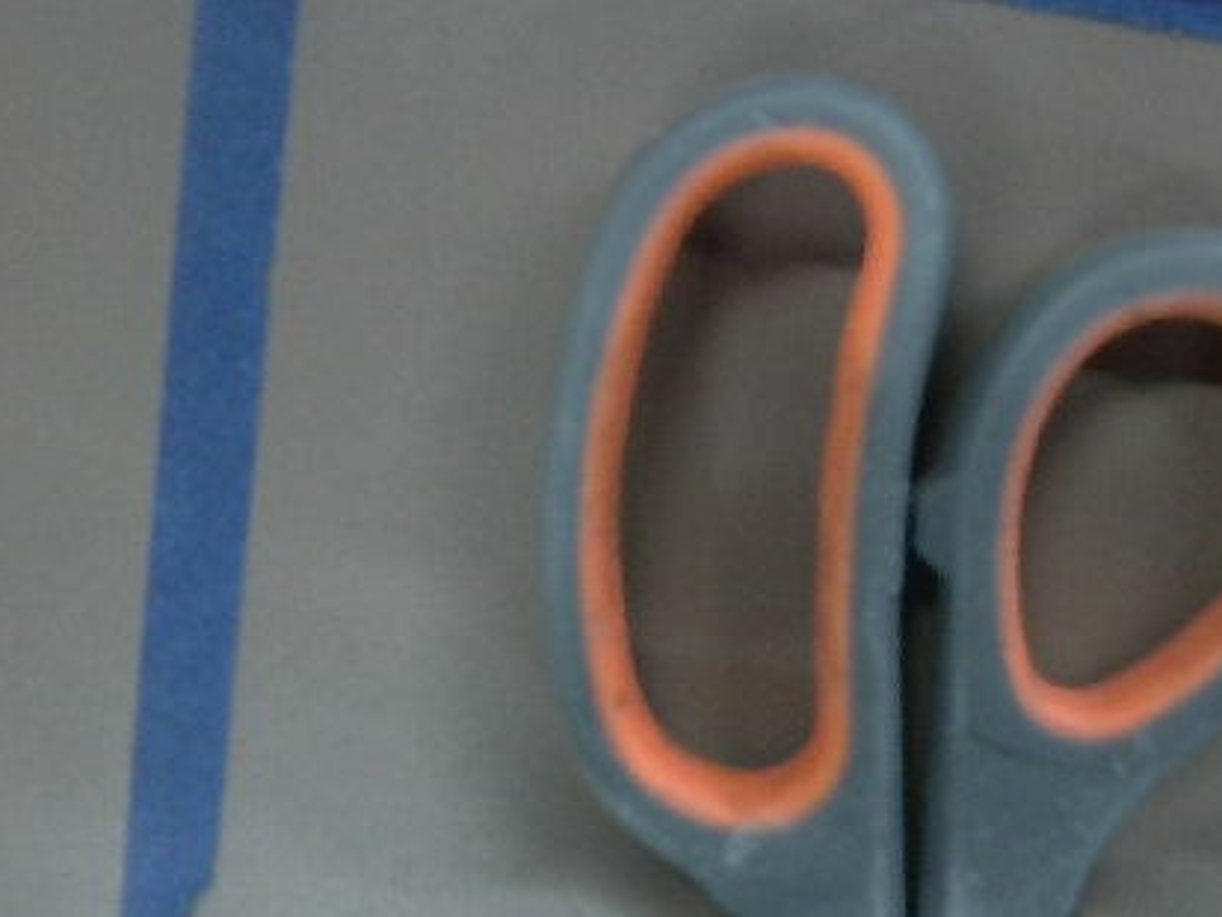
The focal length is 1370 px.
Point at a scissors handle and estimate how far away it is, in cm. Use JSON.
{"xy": [794, 841], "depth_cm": 12.7}
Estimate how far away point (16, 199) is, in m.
0.135
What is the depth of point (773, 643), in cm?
14.0
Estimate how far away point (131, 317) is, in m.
0.137
